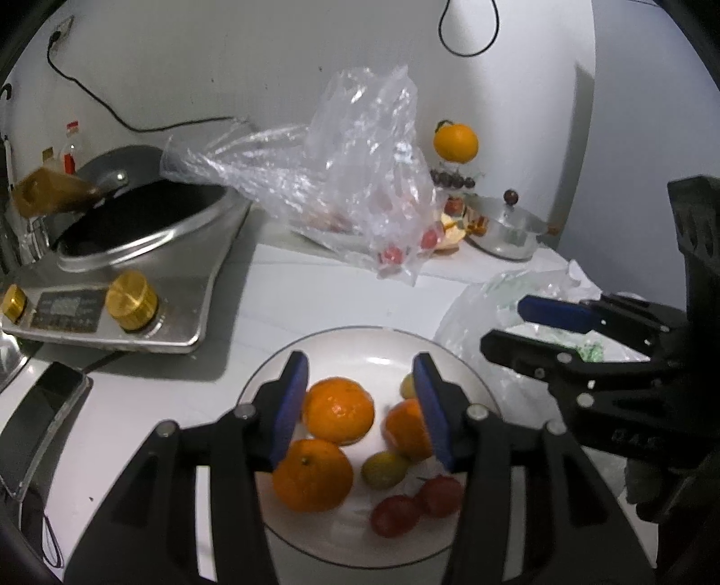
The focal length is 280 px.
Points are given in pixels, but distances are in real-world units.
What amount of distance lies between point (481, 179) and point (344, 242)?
1.753ft

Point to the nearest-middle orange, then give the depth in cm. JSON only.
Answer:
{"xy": [339, 410], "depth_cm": 14.2}

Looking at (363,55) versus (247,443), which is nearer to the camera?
(247,443)

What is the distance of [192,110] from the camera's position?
39.9 cm

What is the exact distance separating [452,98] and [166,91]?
2.121 ft

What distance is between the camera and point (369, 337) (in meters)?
0.217

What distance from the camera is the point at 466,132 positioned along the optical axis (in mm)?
464

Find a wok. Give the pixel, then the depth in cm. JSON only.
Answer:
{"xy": [135, 252], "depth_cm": 19.4}

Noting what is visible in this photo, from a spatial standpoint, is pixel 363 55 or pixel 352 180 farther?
pixel 363 55

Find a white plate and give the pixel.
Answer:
(342, 536)

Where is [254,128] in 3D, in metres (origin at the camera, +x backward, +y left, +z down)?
(-0.468, 0.215, -0.333)

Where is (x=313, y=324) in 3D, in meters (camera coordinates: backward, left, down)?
(-0.264, 0.043, 0.033)

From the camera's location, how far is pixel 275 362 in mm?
185

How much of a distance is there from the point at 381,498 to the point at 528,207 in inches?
36.41

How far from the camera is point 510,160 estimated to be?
2.121 feet

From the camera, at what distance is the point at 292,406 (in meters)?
0.087

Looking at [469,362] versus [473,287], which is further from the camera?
[473,287]

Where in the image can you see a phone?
(36, 419)

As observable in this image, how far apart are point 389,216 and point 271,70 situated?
41.8 cm

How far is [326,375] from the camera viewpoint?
0.666 ft

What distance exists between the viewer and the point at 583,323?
126 millimetres
